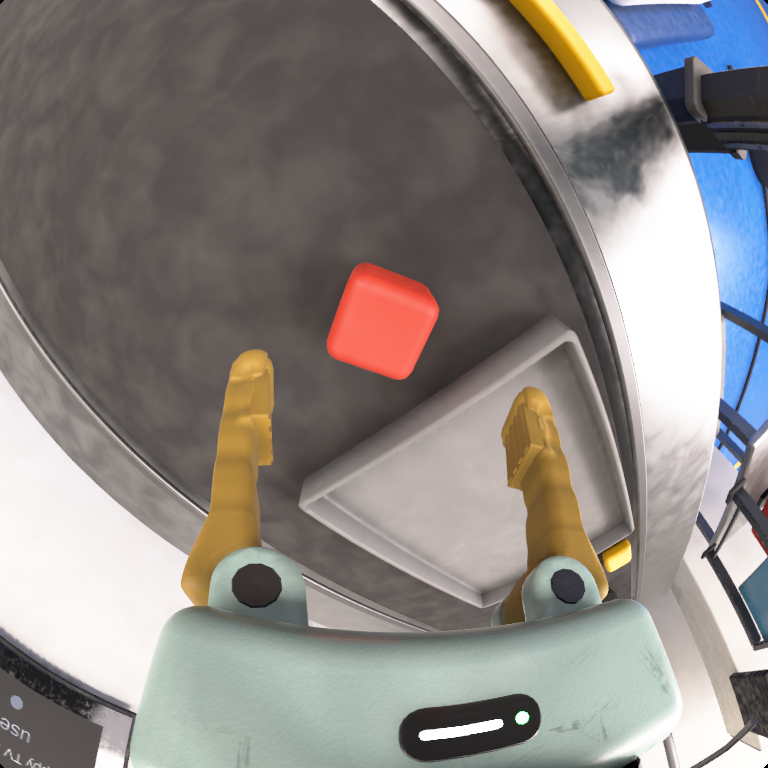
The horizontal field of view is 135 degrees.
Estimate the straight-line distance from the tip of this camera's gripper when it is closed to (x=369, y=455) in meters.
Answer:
0.16

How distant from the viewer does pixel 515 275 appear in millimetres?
234

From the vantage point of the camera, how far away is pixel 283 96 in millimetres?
162

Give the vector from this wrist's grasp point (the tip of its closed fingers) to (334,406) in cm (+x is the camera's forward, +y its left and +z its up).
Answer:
(15.6, 5.0, -1.5)

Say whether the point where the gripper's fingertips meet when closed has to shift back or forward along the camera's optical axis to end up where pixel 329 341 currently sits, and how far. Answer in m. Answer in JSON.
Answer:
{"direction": "forward", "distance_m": 0.066}

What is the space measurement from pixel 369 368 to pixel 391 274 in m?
0.07

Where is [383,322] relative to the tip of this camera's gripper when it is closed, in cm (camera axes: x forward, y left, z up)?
(5.6, 0.5, 4.2)

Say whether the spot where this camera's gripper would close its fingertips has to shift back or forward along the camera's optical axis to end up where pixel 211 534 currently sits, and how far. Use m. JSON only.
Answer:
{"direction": "back", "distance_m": 0.079}

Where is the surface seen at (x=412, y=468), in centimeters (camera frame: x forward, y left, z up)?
(32.1, -2.9, -8.5)

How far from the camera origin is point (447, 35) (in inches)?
5.16

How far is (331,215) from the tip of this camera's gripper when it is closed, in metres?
0.15

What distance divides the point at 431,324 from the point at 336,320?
58mm

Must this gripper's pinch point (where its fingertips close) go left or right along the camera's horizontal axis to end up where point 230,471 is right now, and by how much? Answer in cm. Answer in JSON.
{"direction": "left", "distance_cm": 4.3}

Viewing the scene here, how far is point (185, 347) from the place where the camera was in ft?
0.85

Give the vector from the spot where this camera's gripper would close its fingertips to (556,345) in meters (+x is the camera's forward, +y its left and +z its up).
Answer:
(0.085, -0.125, 0.034)

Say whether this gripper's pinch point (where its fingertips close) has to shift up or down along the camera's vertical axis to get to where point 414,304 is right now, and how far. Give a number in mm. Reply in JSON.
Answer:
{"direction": "up", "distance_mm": 52}

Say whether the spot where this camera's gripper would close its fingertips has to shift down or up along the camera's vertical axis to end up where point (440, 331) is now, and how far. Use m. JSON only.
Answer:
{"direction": "up", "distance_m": 0.048}

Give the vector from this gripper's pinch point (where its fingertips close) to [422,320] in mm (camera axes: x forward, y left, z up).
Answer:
(55, -18, 43)

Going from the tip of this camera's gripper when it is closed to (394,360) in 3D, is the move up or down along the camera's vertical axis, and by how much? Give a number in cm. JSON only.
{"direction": "up", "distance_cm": 2.0}

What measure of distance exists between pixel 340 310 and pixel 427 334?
0.06 meters
